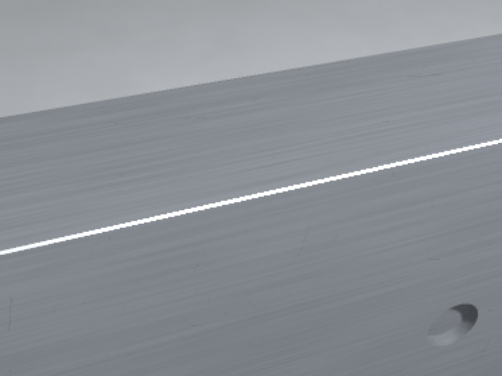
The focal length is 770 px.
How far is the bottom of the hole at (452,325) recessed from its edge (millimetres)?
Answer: 4 mm
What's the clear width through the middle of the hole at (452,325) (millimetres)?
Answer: 17 mm
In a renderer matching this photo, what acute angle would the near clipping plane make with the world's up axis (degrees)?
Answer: 38 degrees
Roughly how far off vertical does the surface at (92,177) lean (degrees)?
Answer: 90 degrees
